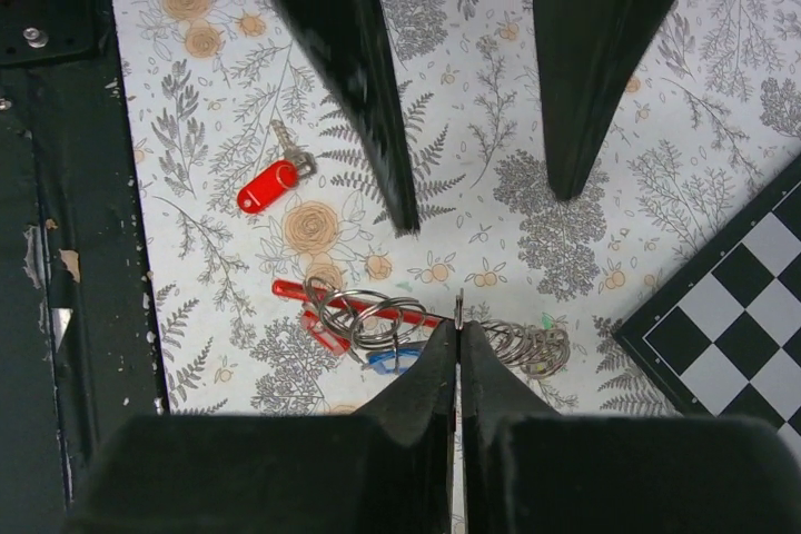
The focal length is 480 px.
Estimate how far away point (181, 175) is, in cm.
34.7
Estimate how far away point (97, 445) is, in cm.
30.8
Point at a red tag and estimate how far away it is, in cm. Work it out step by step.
Pixel: (278, 178)
Edge pixels: (240, 208), (294, 166)
Apparent size = √((294 - 240)² + (208 - 166)²) = 68 px
Actual size ≈ 4.8 cm
Distance from the camera = focal length · actual size / apparent size = 480 · 4.8 / 68 = 33.9 cm
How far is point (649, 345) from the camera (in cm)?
32.9
